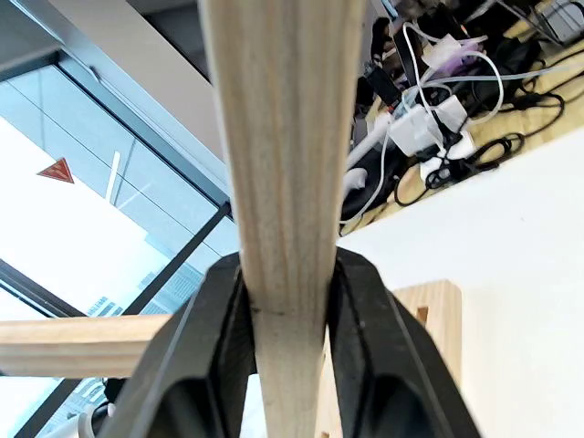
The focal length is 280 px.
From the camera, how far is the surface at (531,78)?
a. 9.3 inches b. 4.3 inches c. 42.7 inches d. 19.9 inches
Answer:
d. 19.9 inches
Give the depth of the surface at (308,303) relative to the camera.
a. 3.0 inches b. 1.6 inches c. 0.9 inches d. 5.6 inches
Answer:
a. 3.0 inches
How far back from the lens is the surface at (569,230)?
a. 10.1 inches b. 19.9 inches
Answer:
a. 10.1 inches
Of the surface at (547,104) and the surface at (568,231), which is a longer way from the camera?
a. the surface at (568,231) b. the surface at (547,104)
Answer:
b. the surface at (547,104)
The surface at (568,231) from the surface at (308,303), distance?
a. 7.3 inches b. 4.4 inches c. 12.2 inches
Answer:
c. 12.2 inches
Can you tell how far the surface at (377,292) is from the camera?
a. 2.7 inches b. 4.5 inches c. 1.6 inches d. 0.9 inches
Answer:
a. 2.7 inches
